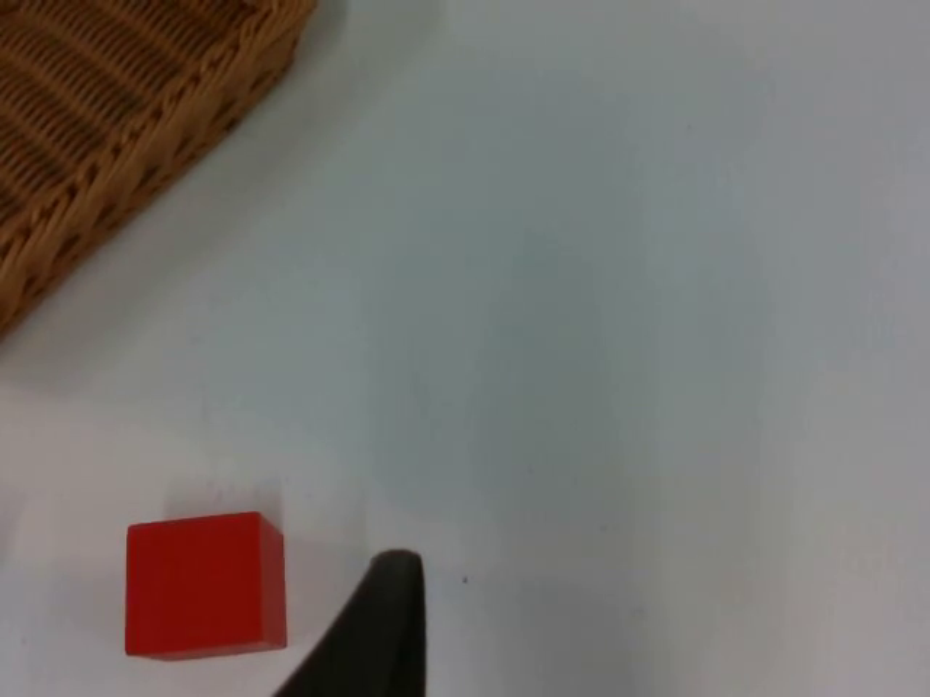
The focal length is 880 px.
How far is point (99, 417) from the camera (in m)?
0.401
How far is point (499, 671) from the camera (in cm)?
36.0
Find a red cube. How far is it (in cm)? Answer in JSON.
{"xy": [205, 577], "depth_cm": 32.6}
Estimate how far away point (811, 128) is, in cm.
45.8
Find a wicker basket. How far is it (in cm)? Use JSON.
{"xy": [121, 90], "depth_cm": 44.7}
